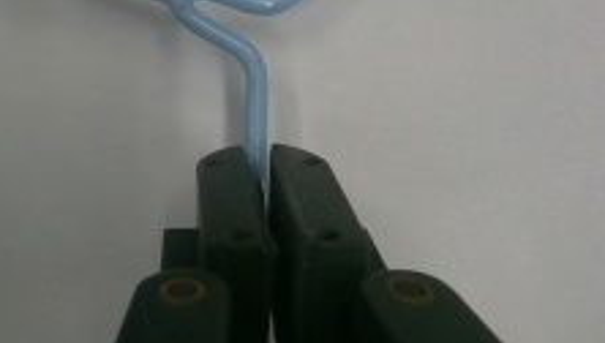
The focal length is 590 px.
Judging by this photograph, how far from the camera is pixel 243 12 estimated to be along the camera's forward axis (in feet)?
0.411

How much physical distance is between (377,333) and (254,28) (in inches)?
3.09

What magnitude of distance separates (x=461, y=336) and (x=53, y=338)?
0.081 metres

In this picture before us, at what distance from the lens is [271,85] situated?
0.124 meters

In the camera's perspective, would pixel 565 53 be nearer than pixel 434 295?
No

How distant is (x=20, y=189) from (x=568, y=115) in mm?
114

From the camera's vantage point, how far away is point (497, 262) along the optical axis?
126mm

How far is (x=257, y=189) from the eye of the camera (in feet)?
0.308

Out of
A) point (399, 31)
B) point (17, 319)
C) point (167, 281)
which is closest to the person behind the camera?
point (167, 281)

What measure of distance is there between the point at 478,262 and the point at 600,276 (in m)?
0.025

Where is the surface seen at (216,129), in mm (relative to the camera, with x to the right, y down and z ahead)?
(-18, -9, 121)

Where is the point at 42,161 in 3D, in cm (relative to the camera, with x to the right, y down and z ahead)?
(-5.3, -0.2, 11.4)

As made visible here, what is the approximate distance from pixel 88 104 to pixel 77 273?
3.5 centimetres

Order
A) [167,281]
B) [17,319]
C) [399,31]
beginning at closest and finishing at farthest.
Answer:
1. [167,281]
2. [17,319]
3. [399,31]

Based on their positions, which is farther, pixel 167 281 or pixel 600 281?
pixel 600 281

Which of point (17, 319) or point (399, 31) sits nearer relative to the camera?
point (17, 319)

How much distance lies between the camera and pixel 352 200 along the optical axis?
123 mm

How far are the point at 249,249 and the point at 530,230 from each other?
7.6 cm

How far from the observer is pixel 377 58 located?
12.8 cm

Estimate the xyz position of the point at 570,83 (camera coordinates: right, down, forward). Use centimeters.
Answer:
(5.5, -1.9, 13.4)

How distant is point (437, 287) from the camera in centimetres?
7.3

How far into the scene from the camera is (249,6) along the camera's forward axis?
0.409 feet

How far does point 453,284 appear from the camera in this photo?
0.124m
